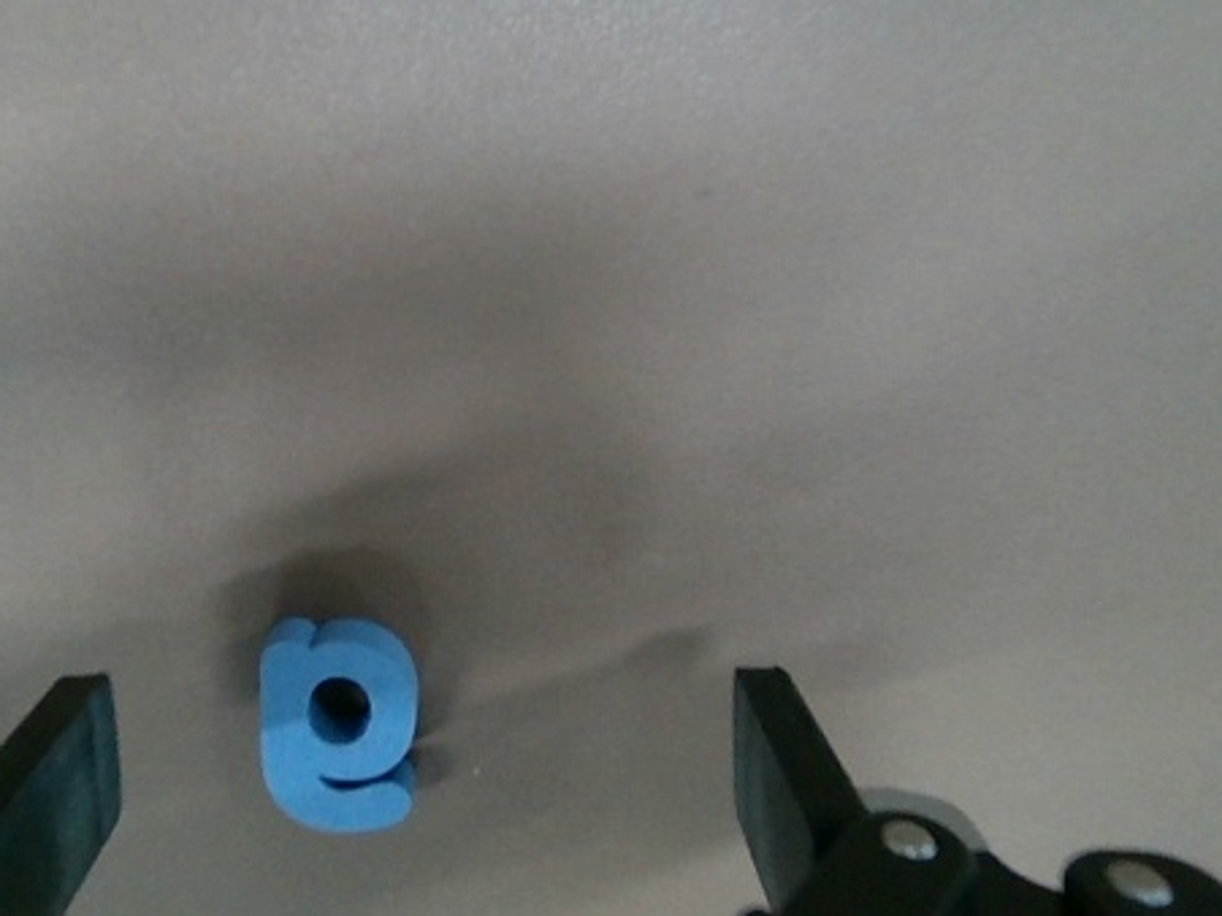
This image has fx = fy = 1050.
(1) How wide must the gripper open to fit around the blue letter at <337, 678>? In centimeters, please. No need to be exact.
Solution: 2 cm
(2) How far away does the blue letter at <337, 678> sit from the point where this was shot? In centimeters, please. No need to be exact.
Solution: 16 cm
